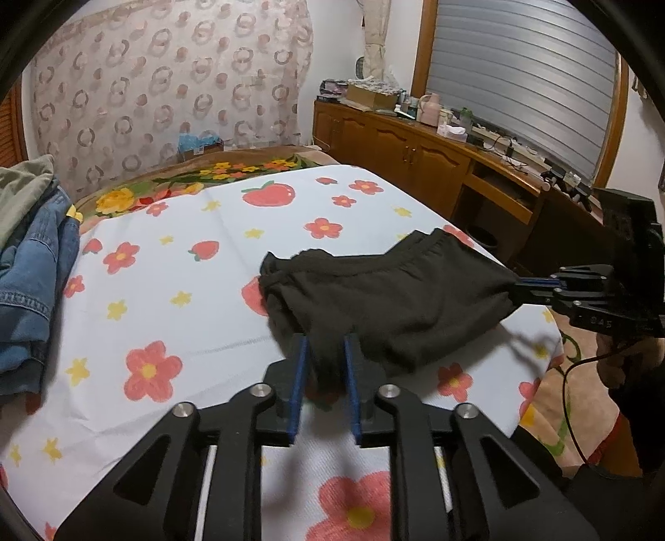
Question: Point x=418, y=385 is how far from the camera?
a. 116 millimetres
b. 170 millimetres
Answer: b

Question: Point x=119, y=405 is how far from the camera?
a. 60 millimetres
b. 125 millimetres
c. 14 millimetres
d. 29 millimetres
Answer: b

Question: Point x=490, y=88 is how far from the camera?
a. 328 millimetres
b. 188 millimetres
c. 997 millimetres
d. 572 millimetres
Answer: c

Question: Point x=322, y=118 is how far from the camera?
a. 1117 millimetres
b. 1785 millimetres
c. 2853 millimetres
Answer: b

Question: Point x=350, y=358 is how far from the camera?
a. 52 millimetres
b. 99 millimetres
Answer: b

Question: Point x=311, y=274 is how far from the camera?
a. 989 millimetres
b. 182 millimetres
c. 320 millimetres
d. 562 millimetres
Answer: b

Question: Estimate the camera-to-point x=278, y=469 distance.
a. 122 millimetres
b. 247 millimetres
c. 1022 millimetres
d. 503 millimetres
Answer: a

